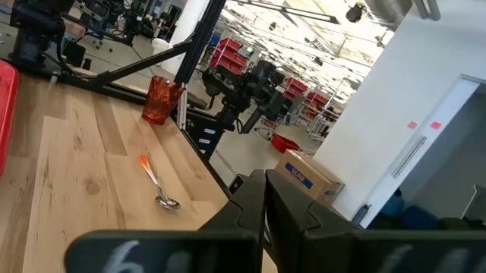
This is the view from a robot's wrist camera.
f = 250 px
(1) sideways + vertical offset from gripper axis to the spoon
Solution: 0.142 metres to the left, 0.176 metres down
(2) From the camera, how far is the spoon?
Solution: Roughly 0.400 metres
